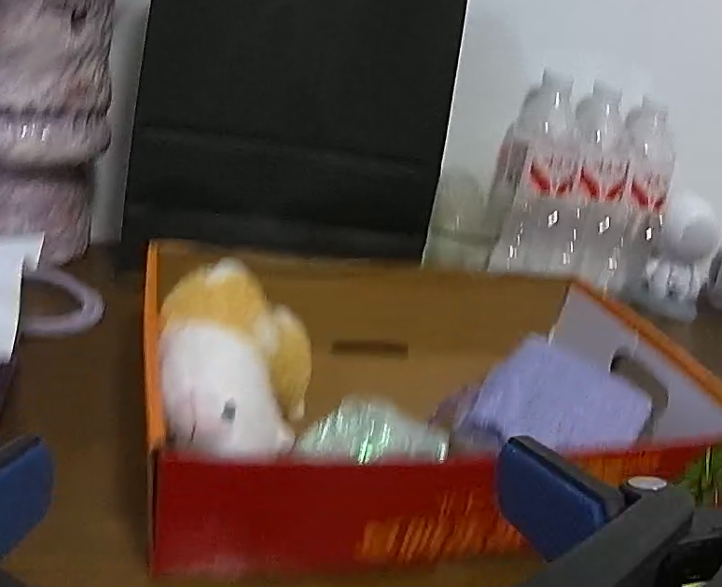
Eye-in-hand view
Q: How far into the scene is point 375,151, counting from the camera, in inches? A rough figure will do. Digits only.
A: 22
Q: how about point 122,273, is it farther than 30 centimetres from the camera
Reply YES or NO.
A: YES
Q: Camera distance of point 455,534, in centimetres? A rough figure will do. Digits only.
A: 30
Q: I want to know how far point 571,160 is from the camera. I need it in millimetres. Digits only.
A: 670
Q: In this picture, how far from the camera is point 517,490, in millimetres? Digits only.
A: 134
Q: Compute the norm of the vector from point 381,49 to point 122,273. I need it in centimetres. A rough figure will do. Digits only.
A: 28
